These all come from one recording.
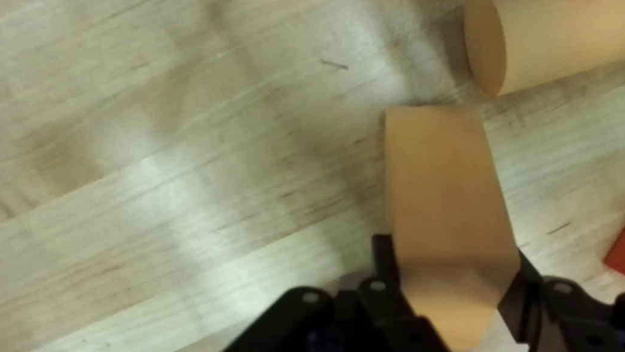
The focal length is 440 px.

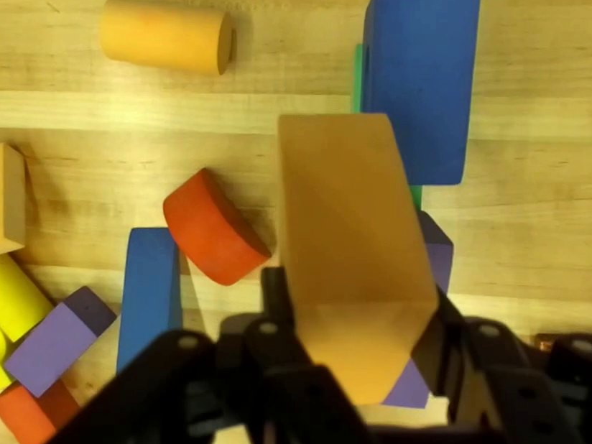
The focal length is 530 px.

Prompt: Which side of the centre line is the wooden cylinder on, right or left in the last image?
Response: left

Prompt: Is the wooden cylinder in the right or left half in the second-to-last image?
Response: right

